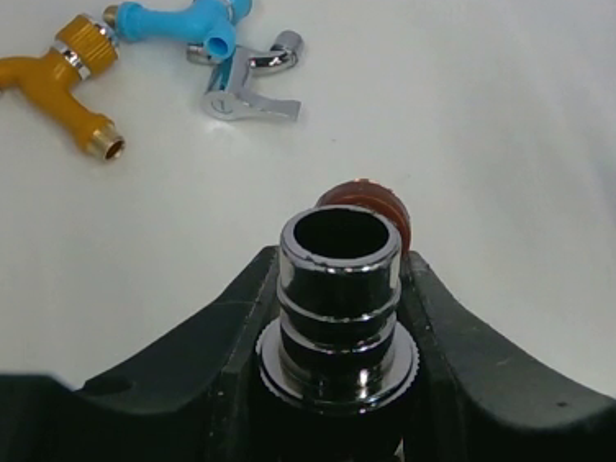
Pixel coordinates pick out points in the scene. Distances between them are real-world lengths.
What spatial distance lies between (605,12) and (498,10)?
0.103 metres

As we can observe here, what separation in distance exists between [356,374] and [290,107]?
0.356 meters

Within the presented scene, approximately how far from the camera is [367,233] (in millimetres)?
108

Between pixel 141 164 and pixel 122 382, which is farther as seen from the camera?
pixel 141 164

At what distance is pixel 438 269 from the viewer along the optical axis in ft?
1.400

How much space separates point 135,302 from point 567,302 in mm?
282

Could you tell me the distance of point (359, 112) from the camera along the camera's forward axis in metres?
0.469

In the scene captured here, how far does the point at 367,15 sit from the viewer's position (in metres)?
0.507

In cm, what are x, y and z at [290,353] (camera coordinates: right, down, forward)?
(-0.3, 1.9, 10.1)

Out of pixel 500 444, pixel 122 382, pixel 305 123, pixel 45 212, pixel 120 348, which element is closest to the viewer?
pixel 500 444

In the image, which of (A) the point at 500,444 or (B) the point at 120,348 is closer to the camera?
(A) the point at 500,444

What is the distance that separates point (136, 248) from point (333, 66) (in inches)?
7.90

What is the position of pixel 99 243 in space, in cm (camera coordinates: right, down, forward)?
(-13.0, 0.7, 40.5)

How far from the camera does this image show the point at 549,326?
42.1 cm

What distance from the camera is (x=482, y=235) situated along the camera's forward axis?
441 mm

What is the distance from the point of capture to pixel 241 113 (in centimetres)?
44.1

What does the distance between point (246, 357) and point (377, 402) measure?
23mm

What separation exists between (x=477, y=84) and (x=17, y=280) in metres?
0.355

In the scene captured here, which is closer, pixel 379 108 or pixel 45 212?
pixel 45 212

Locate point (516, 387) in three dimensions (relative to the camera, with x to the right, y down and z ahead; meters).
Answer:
(0.024, 0.018, 0.075)

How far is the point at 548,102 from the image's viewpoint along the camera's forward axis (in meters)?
0.495

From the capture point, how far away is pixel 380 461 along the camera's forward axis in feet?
0.344

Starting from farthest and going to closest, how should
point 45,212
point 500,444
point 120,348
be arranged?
1. point 45,212
2. point 120,348
3. point 500,444
